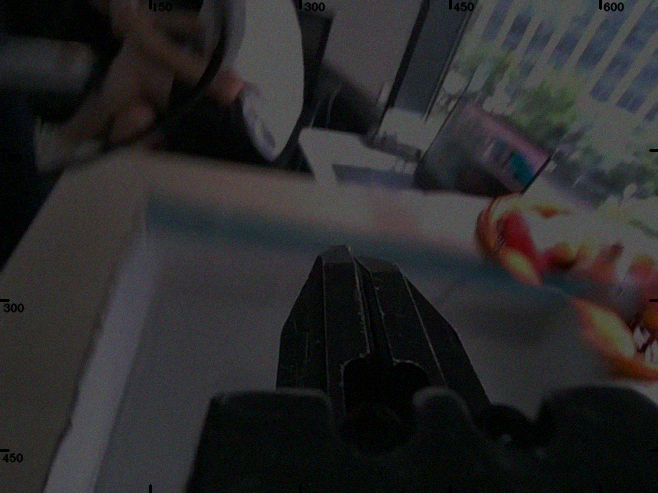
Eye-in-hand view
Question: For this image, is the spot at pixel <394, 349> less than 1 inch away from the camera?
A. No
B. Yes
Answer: A.

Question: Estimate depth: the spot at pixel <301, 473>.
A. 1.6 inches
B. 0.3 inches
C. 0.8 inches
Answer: A.

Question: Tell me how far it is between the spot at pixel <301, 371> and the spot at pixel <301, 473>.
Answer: 0.8 inches.

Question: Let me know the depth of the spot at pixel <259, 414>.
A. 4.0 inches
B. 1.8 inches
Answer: B.

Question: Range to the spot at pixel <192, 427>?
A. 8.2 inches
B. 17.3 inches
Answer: A.

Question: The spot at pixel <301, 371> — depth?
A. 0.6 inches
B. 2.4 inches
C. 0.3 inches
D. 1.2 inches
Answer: B.

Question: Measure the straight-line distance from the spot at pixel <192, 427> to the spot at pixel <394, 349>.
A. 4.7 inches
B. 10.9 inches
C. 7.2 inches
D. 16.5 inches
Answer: C.

